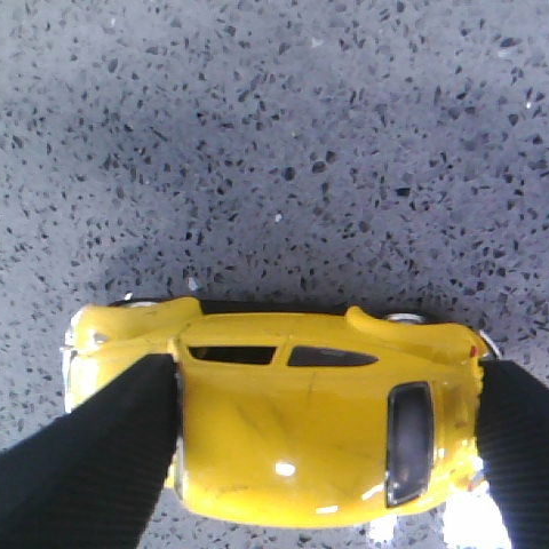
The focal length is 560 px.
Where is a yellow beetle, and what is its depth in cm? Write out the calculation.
Position in the image: (326, 420)
Endpoints: (269, 525), (281, 312)
Size in the image = sqrt((281 - 269)^2 + (525 - 312)^2) = 213 px
True size: about 4.2 cm
Depth = focal length * true size / size in the image = 560 * 4.2 / 213 = 11.0 cm
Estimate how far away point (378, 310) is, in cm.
14.3
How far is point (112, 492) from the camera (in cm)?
8.6
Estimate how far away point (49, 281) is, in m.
0.16
